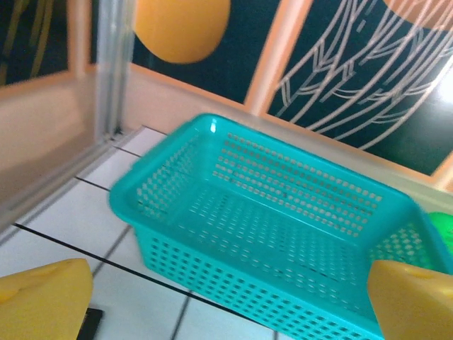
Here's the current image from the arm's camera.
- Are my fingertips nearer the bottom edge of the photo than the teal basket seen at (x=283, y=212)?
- Yes.
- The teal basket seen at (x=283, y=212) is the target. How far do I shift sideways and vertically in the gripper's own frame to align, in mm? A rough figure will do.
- 91 mm right / 189 mm down.
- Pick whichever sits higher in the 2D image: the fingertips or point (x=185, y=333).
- The fingertips.
